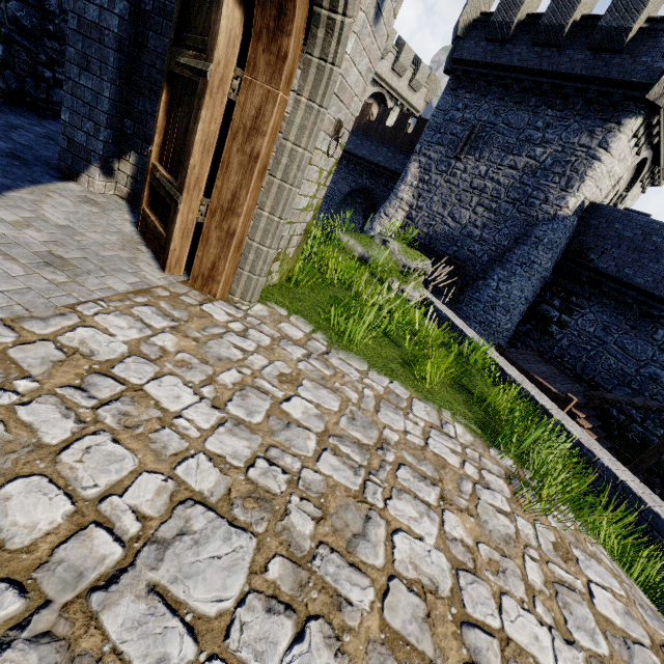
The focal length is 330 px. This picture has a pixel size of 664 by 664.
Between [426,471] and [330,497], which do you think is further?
[426,471]

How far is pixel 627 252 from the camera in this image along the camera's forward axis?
14383mm

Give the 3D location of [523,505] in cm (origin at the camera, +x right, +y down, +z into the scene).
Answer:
(175, 159, 303)

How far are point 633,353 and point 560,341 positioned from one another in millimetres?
2753

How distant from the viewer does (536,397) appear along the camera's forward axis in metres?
6.01

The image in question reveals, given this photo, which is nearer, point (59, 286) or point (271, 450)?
point (271, 450)

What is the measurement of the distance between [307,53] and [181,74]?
146 centimetres

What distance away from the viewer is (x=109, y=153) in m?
4.93

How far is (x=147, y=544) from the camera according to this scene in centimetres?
159

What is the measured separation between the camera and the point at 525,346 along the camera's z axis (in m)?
17.8

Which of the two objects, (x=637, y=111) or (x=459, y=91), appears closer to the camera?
(x=637, y=111)

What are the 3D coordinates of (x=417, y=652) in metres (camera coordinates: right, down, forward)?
(0.43, 1.62, 1.68)

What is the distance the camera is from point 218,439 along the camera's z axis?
7.41 ft

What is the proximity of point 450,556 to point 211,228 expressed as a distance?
368 centimetres

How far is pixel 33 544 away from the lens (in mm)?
1410

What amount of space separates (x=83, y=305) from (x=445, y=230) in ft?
62.9

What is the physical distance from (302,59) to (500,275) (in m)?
16.0

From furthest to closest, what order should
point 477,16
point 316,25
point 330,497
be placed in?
1. point 477,16
2. point 316,25
3. point 330,497

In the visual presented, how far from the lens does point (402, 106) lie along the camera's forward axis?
30.1 metres

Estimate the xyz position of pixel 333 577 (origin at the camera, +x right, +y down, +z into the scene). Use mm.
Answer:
(9, 1345, 1819)

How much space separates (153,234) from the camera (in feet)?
13.3

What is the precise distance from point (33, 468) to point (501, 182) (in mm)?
20107

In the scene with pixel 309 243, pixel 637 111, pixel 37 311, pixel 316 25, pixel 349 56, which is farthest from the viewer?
pixel 637 111
